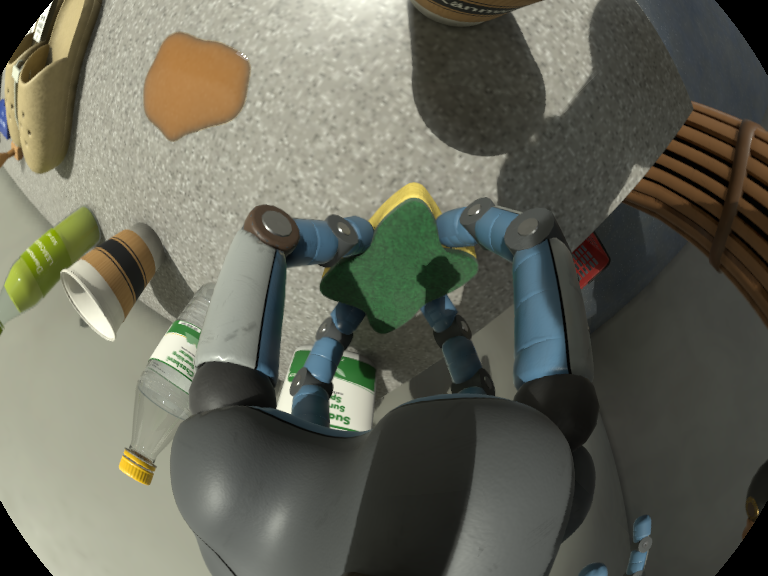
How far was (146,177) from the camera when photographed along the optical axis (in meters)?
0.170

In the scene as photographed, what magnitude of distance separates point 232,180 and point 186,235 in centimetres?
9.1

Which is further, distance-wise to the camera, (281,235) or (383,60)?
(383,60)

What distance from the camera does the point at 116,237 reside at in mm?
166

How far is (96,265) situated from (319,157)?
226 mm

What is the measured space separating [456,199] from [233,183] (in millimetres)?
179

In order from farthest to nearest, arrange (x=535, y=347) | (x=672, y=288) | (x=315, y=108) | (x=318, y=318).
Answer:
(x=672, y=288) → (x=318, y=318) → (x=315, y=108) → (x=535, y=347)

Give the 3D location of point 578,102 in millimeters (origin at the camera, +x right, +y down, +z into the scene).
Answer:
(142, -135, 121)

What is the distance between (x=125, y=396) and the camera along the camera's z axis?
0.203 meters

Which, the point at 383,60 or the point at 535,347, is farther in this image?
the point at 383,60

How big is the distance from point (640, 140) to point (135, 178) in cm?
47.8

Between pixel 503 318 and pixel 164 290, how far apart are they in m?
1.167

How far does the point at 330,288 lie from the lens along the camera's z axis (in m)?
0.166

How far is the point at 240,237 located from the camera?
79mm

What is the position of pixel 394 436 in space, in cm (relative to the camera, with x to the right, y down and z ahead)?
(0.1, 2.0, 3.1)

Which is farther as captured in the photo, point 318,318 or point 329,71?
point 318,318

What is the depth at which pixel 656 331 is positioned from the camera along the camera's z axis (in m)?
1.081

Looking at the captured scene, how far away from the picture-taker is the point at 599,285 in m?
1.304

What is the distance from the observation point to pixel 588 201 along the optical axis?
6.67 inches

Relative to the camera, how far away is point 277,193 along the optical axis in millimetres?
188

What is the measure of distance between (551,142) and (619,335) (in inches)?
80.21

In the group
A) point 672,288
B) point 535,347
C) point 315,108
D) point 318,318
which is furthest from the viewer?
point 672,288

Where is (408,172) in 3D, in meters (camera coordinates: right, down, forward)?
(0.017, -0.082, 0.175)
